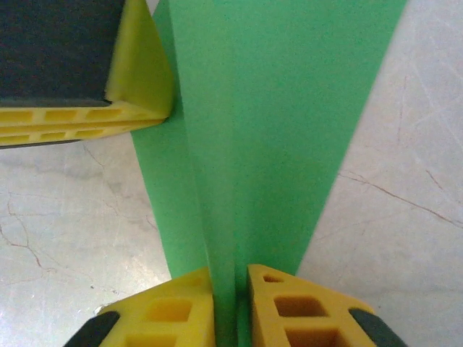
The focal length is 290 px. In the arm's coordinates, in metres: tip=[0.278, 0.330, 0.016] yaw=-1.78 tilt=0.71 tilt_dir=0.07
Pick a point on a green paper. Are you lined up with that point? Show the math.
Green paper: at (277, 75)
Spot straight below the gripper: (232, 281)
Error right in the picture ≈ 0.019 m
Error up in the picture ≈ 0.069 m
Picture right, in the arm's axes = (cos(yaw), sin(yaw)) = (cos(-1.78), sin(-1.78)) = (-0.208, -0.978)
Picture up, in the arm's axes = (-sin(yaw), cos(yaw)) = (0.978, -0.208)
Move = error right × picture right + error up × picture up = 0.019 × (-0.208, -0.978) + 0.069 × (0.978, -0.208) = (0.064, -0.033) m
New position = tip + move = (0.278, 0.330) + (0.064, -0.033) = (0.342, 0.297) m
Length of the move = √(0.064² + (-0.033)²) = 0.072 m
Lined up (within 0.02 m)? 0.072 ≥ 0.02, so no
